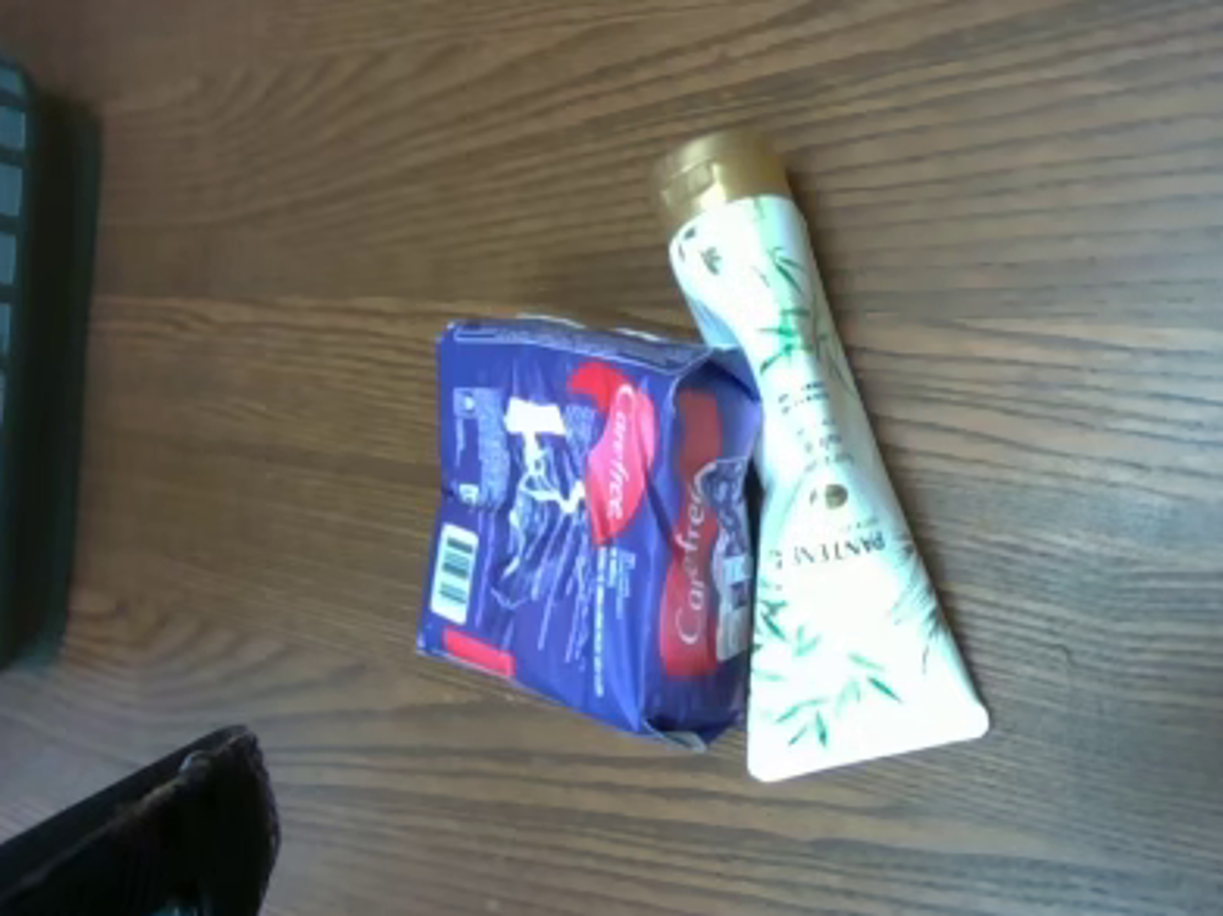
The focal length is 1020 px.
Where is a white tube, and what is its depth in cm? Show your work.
Position in the image: (861, 673)
Edge pixels: (740, 136), (871, 757)
Size in the image = √((871 − 740)² + (757 − 136)²) = 635 px
Actual size ≈ 20.8 cm
Distance from the camera = focal length × actual size ÷ size in the image = 1020 × 20.8 ÷ 635 = 33.4 cm
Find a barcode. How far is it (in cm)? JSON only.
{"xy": [458, 542], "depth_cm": 35.8}
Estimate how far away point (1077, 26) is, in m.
0.336
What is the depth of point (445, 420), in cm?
36.5
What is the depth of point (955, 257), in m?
0.347
